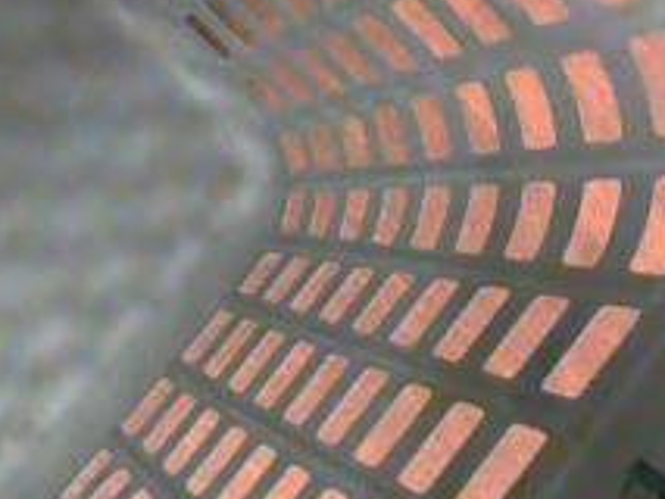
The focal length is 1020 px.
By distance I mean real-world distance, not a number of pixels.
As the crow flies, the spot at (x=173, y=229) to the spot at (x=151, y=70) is 68 mm.
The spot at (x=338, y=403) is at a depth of 310 mm.
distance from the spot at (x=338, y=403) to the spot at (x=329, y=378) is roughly 16 mm
